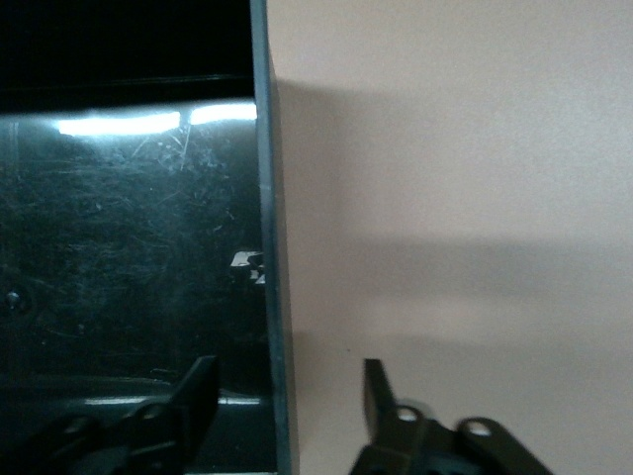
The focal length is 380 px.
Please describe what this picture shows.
The picture shows a view past two black gripper fingers towards a dark, scratched, glossy box-like container beside a plain pale surface with soft shadows.
What's the camera's distance to pixel (31, 310), in mm?
about 212 millimetres
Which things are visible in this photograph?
A dark, shiny box-like container, a pale surface and two black gripper fingers are visible.
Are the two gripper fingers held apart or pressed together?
The two gripper fingers are held apart.
In this picture, how far from the camera is pixel (147, 295), in mm?
about 210 millimetres
Checking: how far is the black box at (267, 198) from my camera right now, in mm?
about 105 millimetres
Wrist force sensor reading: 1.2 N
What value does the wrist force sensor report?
The wrist force sensor reports 1.2 N.
I need the actual distance from pixel (231, 358) to the black box at (267, 198), not the on-screen one. Give it in mm.
about 137 millimetres
